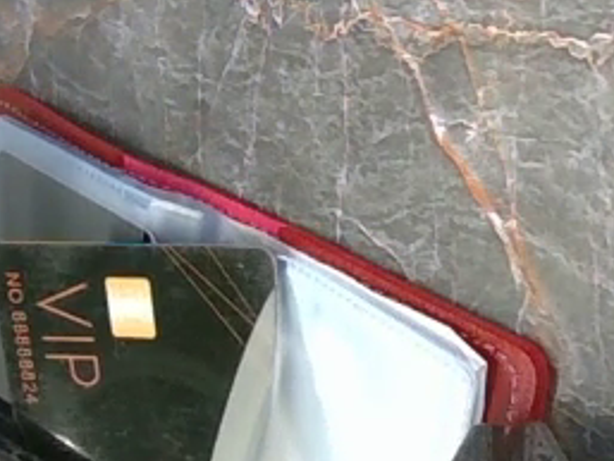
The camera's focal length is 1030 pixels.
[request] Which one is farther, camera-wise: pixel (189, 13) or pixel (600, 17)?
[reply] pixel (189, 13)
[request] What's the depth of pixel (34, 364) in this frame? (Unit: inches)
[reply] 7.8
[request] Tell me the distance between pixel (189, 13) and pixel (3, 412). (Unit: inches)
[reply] 3.2
